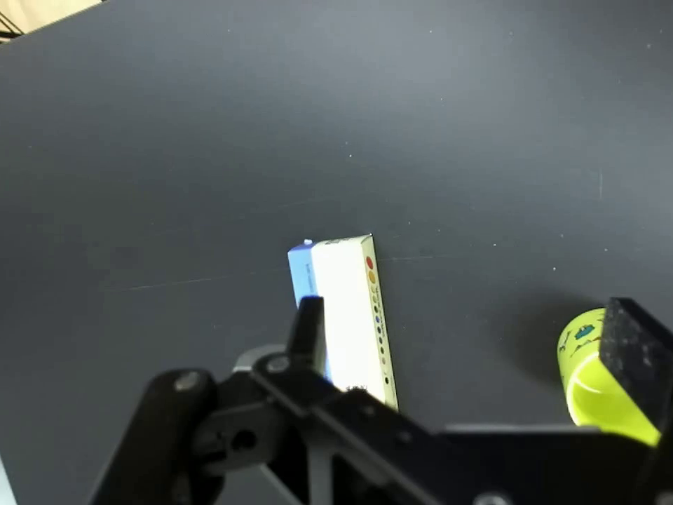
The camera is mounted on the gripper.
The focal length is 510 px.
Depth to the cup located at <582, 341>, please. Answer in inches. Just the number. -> 15.6
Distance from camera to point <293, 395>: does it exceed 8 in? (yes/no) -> No
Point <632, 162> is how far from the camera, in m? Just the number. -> 0.415
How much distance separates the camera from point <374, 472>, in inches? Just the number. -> 3.2
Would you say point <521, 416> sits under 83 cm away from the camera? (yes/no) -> Yes
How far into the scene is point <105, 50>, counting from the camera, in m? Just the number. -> 0.551
